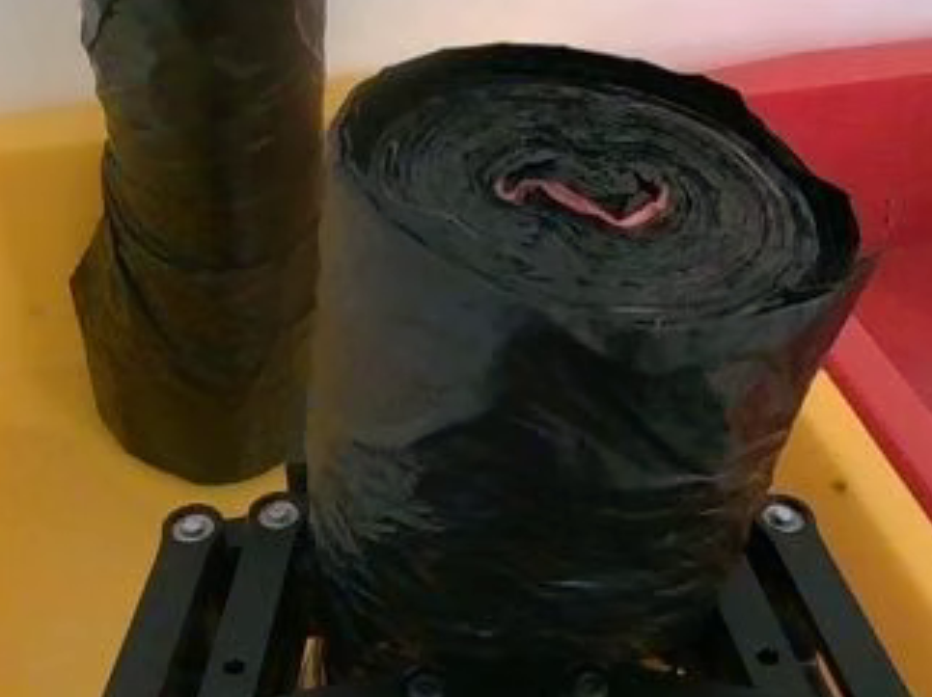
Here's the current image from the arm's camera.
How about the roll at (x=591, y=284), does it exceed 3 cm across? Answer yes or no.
Yes.

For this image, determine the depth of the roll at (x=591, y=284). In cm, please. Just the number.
9.9

